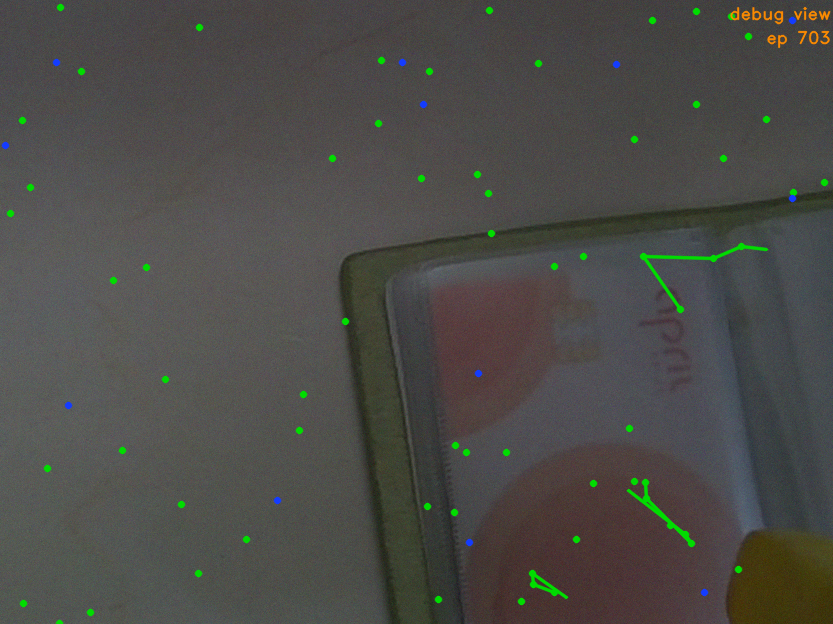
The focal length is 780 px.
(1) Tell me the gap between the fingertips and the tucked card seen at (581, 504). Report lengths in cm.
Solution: About 6.6 cm.
